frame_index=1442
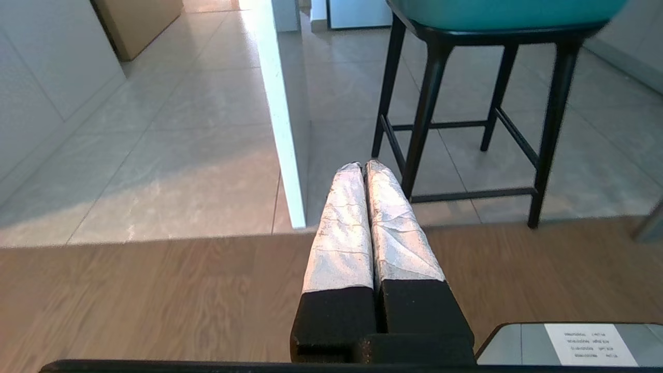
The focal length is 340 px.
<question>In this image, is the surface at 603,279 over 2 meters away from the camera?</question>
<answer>Nope.</answer>
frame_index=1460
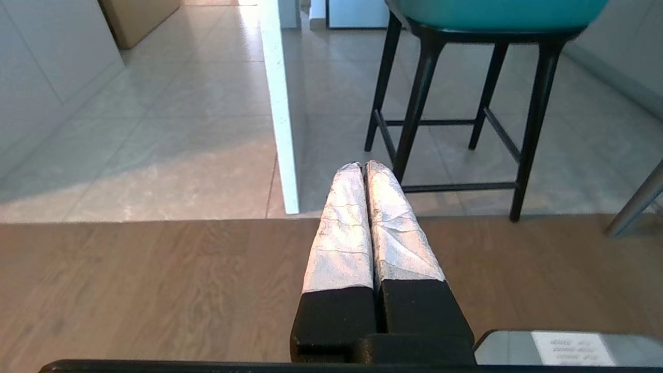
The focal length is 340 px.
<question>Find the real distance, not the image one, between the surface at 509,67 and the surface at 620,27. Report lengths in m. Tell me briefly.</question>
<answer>About 0.483 meters apart.</answer>
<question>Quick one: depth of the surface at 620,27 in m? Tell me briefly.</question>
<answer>1.584 meters, roughly.</answer>
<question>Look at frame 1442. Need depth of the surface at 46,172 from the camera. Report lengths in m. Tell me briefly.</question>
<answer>About 1.264 meters from the camera.</answer>
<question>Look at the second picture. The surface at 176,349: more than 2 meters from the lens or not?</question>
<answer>Nope.</answer>
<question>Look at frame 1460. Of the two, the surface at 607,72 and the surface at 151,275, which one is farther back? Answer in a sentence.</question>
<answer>My answer is the surface at 607,72.</answer>
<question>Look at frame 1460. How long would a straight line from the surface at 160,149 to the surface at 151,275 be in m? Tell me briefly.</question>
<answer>0.587 meters</answer>
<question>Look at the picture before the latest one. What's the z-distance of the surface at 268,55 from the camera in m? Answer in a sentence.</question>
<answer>It's roughly 0.652 meters from the lens.</answer>
